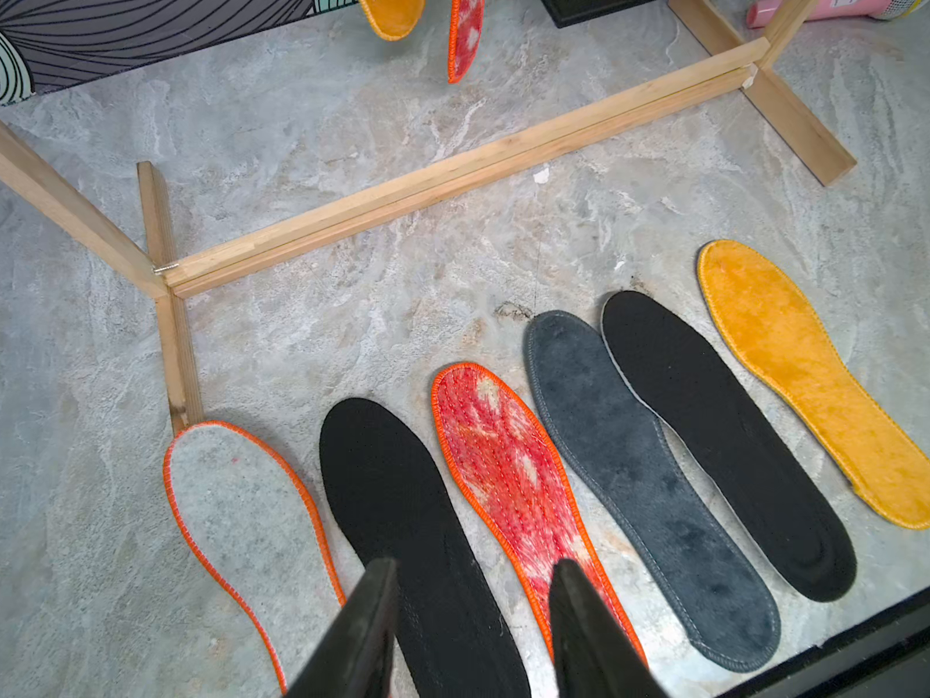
How far forward until the jaws are level with the mustard yellow insole at (761,311) (metres)? Tell me briefly. Around 0.237 metres forward.
left or right for the mustard yellow insole at (761,311)
Tell me briefly. right
